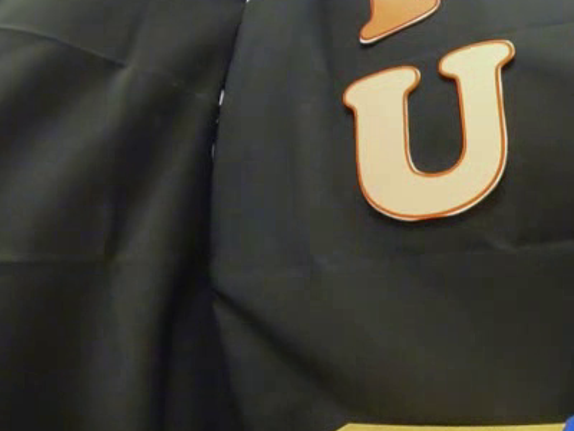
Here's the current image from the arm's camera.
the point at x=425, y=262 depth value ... 60cm.
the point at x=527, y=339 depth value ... 50cm.
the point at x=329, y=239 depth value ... 71cm.
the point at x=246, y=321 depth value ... 78cm.
